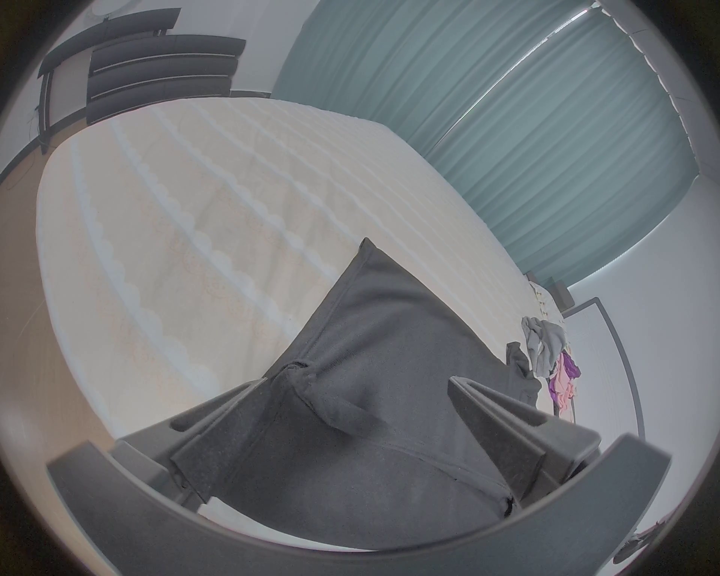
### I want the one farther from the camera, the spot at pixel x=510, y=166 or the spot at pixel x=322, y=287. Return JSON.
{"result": "spot at pixel x=510, y=166"}

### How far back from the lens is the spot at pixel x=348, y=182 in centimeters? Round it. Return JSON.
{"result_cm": 33}

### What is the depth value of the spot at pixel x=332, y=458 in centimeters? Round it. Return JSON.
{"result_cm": 12}

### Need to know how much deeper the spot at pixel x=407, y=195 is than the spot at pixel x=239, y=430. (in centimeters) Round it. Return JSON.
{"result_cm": 39}

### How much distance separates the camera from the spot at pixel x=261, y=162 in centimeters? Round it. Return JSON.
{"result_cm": 23}

